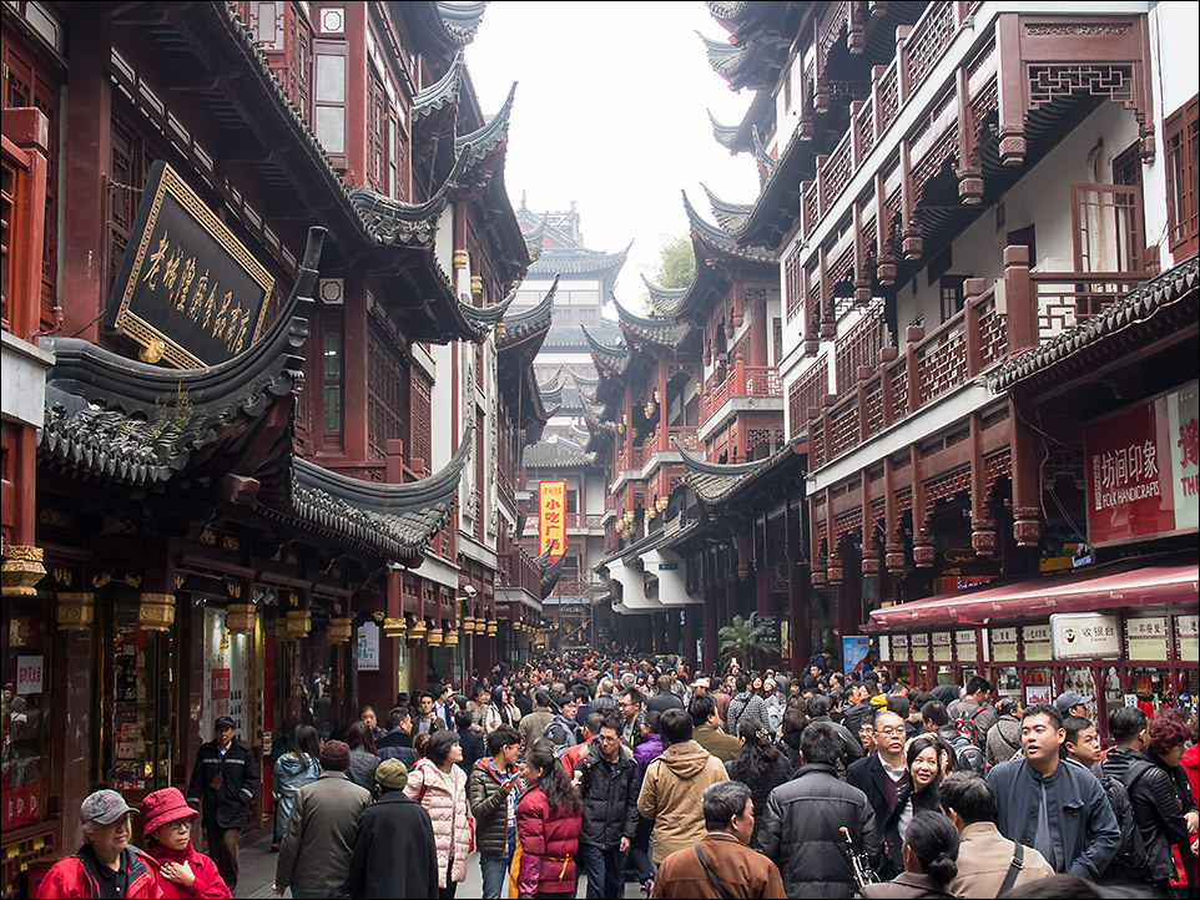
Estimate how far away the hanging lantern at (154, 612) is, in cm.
1031.2
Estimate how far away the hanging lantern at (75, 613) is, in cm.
953.1
